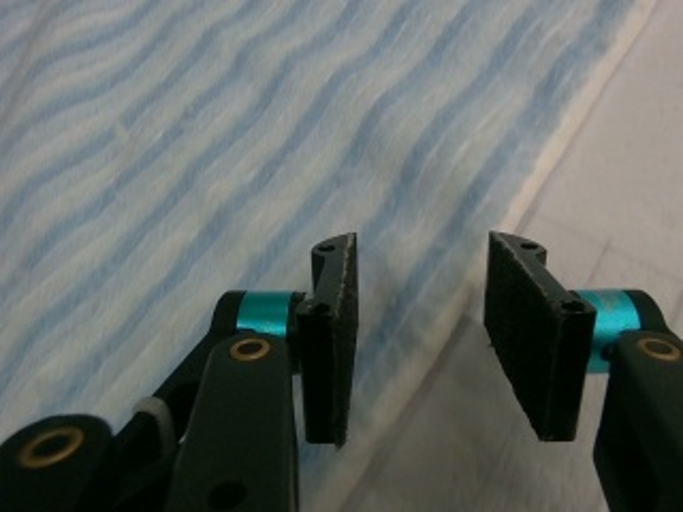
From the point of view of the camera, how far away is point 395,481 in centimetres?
9.6

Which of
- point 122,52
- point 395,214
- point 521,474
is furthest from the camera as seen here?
point 122,52

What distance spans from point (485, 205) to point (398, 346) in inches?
1.76

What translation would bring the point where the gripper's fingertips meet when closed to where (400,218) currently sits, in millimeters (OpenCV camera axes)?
(-1, -16, 11)

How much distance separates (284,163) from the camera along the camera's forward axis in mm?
137

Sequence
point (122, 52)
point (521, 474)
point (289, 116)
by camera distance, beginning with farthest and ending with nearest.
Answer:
point (122, 52)
point (289, 116)
point (521, 474)

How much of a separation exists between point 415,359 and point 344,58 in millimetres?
104

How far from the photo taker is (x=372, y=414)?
0.103 m

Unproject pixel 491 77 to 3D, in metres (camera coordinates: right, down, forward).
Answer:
(0.047, -0.056, 0.141)

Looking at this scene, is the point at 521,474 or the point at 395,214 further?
the point at 395,214

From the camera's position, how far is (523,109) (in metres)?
0.133

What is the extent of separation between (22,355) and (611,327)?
0.137 m

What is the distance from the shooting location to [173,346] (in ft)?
0.389

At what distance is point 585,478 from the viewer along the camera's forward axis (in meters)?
0.090

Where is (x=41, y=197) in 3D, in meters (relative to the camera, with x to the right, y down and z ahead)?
(-0.092, -0.018, 0.149)

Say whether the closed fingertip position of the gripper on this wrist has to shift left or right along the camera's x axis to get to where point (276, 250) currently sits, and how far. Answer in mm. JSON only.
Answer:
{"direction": "left", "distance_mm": 34}

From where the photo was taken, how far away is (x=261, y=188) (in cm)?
13.4

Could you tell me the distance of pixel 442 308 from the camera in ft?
0.364

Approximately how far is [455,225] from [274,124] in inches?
2.56

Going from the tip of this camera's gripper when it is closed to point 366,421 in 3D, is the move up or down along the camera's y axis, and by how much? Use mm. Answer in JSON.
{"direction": "down", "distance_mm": 30}

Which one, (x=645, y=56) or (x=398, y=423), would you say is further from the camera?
(x=645, y=56)

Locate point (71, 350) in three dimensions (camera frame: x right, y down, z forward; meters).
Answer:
(-0.069, 0.024, 0.123)

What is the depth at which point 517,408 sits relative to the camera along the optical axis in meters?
0.098

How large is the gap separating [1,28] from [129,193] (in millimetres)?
115

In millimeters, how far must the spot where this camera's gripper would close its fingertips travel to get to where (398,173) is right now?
35

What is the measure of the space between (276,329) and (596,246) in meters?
0.083

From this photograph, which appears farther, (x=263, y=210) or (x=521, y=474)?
(x=263, y=210)
